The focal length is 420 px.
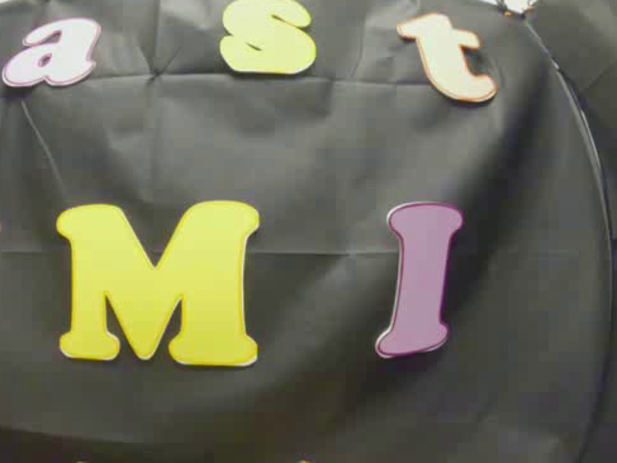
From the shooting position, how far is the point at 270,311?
26.73 inches

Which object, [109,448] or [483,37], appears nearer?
[109,448]

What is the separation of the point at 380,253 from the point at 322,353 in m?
0.227

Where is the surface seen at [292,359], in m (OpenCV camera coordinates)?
(-0.022, 0.246, 0.665)

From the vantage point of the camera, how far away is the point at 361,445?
0.685m

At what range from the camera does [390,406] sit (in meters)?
0.707

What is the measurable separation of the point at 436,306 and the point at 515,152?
0.481 m

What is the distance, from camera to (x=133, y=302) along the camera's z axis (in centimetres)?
62.3

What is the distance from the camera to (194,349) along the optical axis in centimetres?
63.1

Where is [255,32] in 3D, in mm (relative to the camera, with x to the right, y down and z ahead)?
(-86, -531, 845)

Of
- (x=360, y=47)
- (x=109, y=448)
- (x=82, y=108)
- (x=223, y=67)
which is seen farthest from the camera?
(x=360, y=47)

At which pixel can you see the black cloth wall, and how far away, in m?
[297,155], 0.766 m

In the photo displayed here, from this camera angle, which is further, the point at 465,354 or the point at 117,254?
the point at 465,354

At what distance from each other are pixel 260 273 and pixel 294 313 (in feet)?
0.324

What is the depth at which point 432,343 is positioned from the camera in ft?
2.392

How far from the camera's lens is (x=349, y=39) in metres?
0.897

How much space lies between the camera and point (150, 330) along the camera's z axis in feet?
2.030

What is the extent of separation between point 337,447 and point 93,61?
3.383 feet
